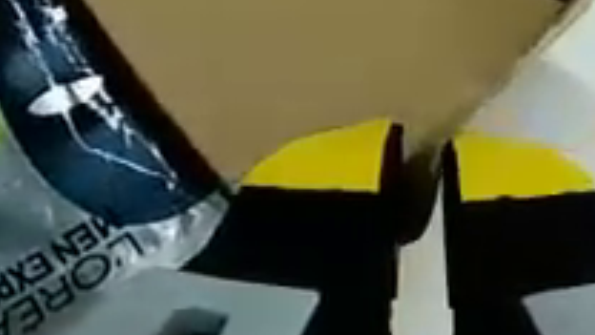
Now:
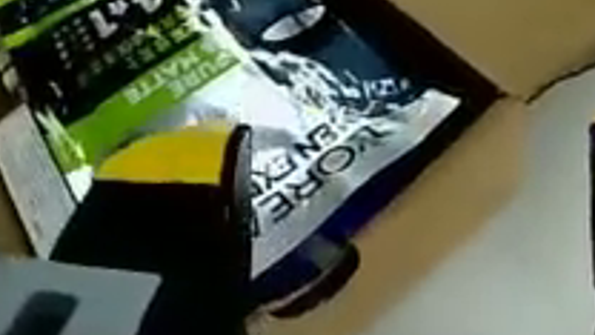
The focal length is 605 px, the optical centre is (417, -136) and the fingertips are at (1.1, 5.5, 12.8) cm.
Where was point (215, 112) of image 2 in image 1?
out of view
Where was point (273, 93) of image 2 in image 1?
[31, 178]
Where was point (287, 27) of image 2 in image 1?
[58, 99]
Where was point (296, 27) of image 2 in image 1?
[67, 100]
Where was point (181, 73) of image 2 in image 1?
out of view
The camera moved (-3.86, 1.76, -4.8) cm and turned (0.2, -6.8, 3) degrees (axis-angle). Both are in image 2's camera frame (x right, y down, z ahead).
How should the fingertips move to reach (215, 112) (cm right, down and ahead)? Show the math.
Match in image 1: out of view, so can't triangulate
Depth by eye ≈ 17.5 cm
Right of the camera ≈ -6.5 cm
Down from the camera ≈ 8.0 cm
Offset = (right, down, depth) − fingertips = (-6.5, 8.0, 17.5) − (1.1, 5.5, 12.8) = (-7.6, 2.5, 4.7) cm
Is that point where the fingertips would close? no
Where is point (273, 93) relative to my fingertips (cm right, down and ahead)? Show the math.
Match in image 1: (31, 178)
Lens distortion: too large to triangulate
Depth by eye ≈ 18.3 cm
Right of the camera ≈ -4.7 cm
Down from the camera ≈ 7.4 cm
Offset = (right, down, depth) − fingertips = (-4.7, 7.4, 18.3) − (1.1, 5.5, 12.8) = (-5.8, 1.9, 5.5) cm
Is that point where the fingertips would close? no
